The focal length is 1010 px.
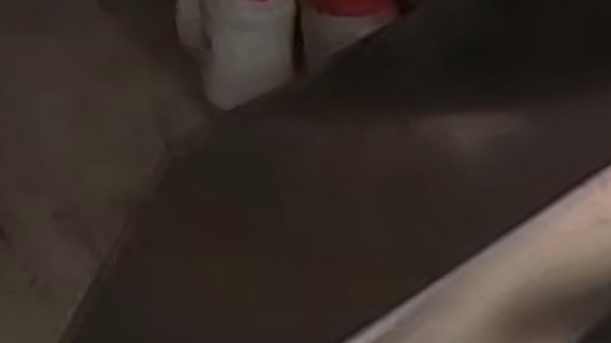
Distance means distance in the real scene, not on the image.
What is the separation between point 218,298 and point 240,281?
3.0cm

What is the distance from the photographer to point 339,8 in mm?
1539

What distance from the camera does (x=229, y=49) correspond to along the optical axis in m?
1.507

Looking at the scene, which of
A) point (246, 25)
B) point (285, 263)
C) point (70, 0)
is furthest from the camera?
point (70, 0)

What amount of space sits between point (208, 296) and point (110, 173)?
548 millimetres

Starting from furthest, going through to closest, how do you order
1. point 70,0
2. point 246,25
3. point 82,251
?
point 70,0, point 246,25, point 82,251

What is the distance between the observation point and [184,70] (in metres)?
1.856

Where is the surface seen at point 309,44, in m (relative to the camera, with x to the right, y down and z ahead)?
(0.006, -0.199, 1.572)

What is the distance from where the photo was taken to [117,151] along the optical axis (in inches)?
59.51

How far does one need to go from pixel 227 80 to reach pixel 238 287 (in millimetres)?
580

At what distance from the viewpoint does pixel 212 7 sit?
5.090 feet

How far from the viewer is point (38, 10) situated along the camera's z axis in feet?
6.044

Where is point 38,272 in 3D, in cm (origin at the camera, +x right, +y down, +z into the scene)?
(-35.1, 13.3, 134.0)

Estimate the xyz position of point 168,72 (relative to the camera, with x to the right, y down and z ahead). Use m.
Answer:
(-0.253, -0.182, 1.854)

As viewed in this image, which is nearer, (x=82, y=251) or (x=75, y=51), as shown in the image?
(x=82, y=251)

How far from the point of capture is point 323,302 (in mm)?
1033

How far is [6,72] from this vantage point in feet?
6.112

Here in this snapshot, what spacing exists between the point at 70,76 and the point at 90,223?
0.553 meters

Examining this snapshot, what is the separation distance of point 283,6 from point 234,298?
0.629 metres

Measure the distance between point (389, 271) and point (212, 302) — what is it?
0.594 feet

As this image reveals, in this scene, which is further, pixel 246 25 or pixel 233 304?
pixel 246 25

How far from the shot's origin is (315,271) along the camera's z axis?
1010 millimetres
